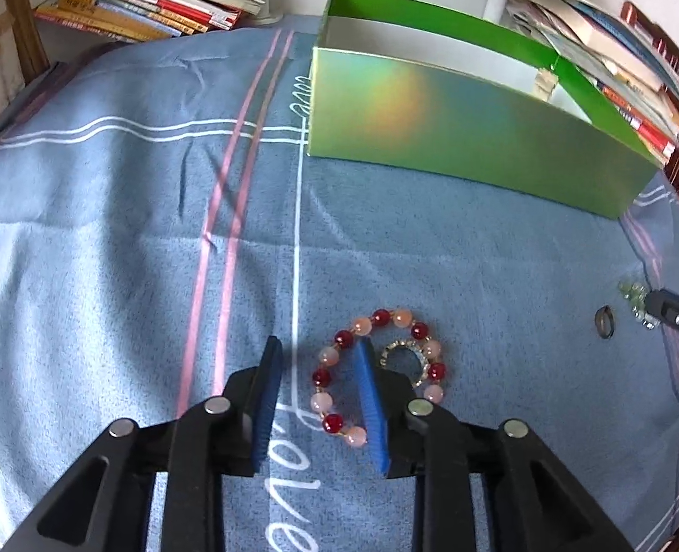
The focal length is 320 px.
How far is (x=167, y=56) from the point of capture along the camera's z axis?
251 millimetres

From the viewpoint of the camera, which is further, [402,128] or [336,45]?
[336,45]

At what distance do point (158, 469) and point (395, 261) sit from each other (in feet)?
0.436

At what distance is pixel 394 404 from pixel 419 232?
105 mm

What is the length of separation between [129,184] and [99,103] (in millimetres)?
145

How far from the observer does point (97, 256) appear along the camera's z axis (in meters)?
0.134

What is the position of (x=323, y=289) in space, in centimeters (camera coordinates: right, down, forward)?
(-0.7, 0.6, 14.5)

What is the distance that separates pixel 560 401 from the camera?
0.421 ft

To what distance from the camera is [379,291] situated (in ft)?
0.485

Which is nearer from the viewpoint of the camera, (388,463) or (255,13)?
(388,463)

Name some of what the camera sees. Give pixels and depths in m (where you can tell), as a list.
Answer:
- box (448, 122): 0.156 m
- small sparkly ring (408, 357)
- striped cloth (108, 247): 0.137 m

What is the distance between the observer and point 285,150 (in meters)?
0.188

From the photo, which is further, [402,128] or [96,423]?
[402,128]

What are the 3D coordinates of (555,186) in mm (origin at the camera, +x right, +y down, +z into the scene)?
(157, -62, 186)

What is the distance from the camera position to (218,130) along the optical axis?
19.1 centimetres

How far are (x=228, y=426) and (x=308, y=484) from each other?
0.173ft

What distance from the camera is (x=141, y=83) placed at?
223 mm

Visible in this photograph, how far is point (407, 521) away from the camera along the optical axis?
0.322 feet
